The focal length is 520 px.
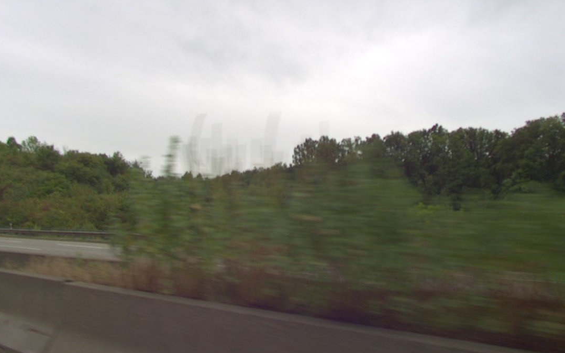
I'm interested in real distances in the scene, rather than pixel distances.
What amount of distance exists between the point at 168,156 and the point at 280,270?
1304cm

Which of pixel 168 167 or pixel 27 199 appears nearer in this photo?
pixel 168 167

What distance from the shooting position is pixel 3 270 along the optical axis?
962 cm

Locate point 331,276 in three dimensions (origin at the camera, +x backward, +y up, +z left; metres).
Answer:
(-15.02, -2.81, -1.38)

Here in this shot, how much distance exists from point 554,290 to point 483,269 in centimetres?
31

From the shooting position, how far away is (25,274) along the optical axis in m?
9.10

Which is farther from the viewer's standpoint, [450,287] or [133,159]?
[133,159]

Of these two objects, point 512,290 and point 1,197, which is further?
point 1,197

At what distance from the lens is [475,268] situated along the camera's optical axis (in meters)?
2.67

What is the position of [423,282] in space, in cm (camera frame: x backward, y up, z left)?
(-272, -53, -73)

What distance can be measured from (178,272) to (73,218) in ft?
203

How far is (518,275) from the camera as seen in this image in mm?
2367

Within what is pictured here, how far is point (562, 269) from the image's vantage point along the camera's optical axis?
2300 millimetres

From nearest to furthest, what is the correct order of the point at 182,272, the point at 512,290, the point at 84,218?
the point at 512,290 → the point at 182,272 → the point at 84,218

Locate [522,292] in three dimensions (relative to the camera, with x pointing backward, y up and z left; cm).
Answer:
(-256, -54, -116)

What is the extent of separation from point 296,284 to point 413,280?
10337 millimetres

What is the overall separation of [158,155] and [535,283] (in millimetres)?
3030

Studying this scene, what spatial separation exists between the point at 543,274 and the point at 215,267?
15.4m

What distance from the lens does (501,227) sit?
2609 mm

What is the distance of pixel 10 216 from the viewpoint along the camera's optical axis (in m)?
61.2

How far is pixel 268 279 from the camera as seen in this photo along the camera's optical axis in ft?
45.1

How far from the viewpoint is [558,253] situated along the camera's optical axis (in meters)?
2.36

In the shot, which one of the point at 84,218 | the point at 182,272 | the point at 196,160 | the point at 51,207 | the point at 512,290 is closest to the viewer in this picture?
the point at 512,290
